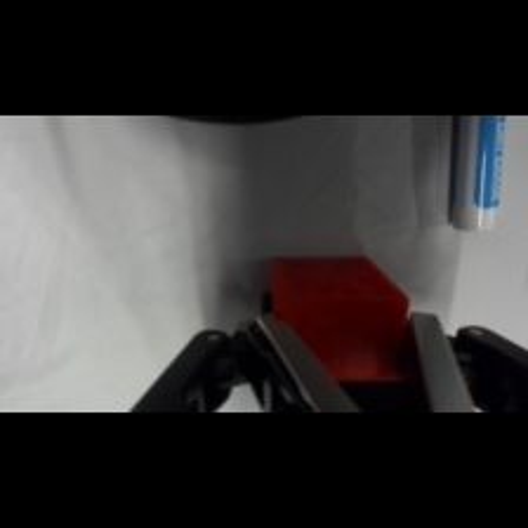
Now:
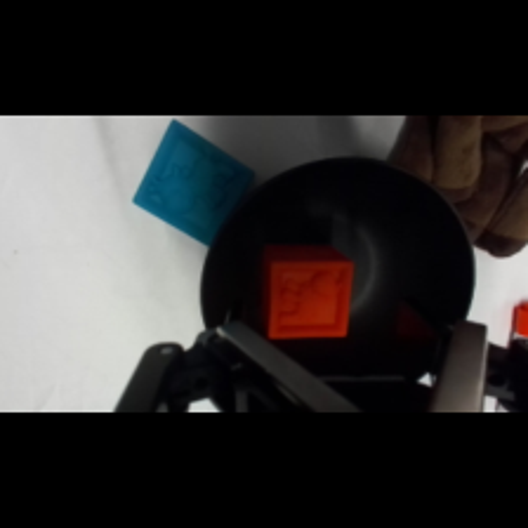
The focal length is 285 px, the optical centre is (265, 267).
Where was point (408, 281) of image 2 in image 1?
out of view
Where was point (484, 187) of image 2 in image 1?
out of view
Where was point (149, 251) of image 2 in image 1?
out of view
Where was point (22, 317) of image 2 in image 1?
out of view
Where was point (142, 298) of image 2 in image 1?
out of view
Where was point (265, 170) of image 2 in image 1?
out of view
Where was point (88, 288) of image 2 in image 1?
out of view
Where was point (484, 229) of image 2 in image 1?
out of view
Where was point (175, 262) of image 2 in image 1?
out of view
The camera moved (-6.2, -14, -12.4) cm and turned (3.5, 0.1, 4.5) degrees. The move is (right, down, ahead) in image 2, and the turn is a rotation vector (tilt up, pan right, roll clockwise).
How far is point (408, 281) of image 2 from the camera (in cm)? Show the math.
In image 1: out of view, so can't triangulate
Estimated depth ≈ 22.3 cm
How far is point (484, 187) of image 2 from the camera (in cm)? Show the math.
In image 1: out of view, so can't triangulate
Estimated depth ≈ 20.4 cm
